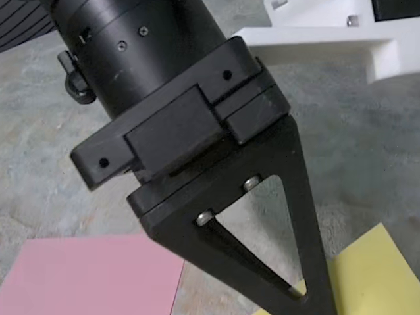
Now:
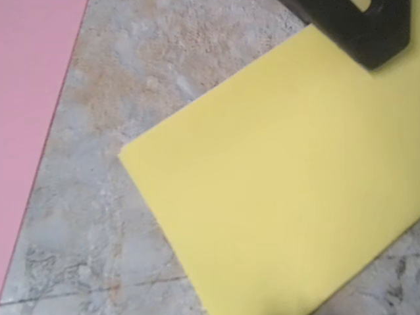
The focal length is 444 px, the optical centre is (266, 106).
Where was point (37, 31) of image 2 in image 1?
[161, 263]
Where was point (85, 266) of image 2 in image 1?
out of view
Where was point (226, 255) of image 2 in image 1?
out of view
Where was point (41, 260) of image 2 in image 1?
out of view
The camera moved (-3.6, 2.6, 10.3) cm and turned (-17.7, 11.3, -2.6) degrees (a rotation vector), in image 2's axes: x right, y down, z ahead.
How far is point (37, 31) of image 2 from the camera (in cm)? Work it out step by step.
In image 1: (161, 263)
Lens distortion: small, but non-square pixels can throw off triangulation
Depth: about 15.4 cm
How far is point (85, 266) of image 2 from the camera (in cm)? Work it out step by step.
In image 1: out of view, so can't triangulate
Depth: about 11.0 cm
